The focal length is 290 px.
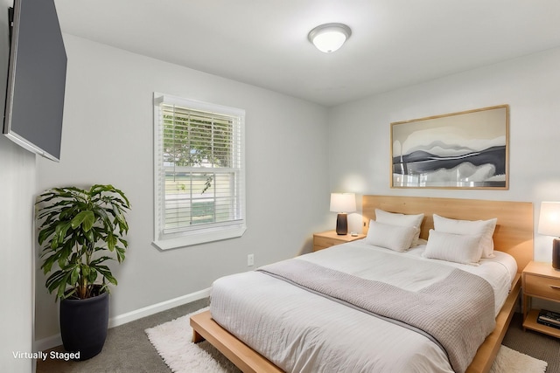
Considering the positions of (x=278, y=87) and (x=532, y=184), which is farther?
(x=278, y=87)

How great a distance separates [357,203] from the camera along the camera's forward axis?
4172 millimetres

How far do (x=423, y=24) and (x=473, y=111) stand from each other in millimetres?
1400

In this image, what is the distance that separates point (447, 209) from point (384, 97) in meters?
1.64

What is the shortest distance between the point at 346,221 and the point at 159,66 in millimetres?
2897

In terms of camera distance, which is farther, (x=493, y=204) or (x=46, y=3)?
(x=493, y=204)

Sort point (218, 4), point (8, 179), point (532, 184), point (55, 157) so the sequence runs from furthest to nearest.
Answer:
point (532, 184) → point (218, 4) → point (55, 157) → point (8, 179)

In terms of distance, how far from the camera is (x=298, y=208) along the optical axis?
413cm

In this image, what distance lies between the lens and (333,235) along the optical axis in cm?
399

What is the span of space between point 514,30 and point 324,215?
3.05 m

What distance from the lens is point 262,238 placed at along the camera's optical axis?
3693 mm

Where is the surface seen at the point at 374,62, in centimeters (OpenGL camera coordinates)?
(94, 124, -289)

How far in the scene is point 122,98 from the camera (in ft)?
8.52

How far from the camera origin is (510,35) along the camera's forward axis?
2377mm

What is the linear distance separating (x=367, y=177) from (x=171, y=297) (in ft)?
9.42

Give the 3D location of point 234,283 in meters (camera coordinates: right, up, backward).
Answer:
(-0.34, -0.73, -2.16)

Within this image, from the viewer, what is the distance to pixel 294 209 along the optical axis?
407 centimetres

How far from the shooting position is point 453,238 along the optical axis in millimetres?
2713

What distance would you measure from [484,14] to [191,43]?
89.4 inches

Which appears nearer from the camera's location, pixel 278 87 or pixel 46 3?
pixel 46 3

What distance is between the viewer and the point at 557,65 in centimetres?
263

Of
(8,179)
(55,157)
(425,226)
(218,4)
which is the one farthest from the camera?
(425,226)

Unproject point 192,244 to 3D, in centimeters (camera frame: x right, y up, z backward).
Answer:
(-92, -61, -305)
